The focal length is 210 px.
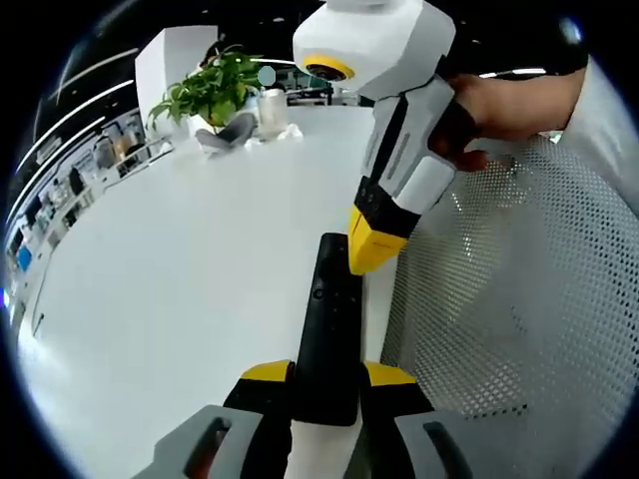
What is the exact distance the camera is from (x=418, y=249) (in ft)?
0.638

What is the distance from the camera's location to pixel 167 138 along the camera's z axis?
660 mm

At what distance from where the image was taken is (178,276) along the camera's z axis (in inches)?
6.86

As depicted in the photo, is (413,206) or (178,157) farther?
(178,157)

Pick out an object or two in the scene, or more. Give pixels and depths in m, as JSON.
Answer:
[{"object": "black remote", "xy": [329, 330], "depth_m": 0.132}, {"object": "white table", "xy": [179, 259], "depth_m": 0.191}]

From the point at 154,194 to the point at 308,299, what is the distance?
0.443m

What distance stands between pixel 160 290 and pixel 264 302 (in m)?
0.121

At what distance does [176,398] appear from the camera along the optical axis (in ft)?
0.313

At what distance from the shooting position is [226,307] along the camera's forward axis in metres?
0.153

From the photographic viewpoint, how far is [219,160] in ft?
1.354

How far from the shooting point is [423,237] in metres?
0.199

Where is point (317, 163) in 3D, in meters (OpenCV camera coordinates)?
(-0.024, -0.167, 0.349)

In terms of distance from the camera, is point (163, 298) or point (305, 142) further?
point (305, 142)

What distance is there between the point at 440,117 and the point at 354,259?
0.311ft

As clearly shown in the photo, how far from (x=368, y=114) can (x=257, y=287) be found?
1012 mm

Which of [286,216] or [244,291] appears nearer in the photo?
[244,291]

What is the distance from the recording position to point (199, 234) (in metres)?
0.219

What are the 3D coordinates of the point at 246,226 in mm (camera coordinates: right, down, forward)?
(-97, -35, 226)
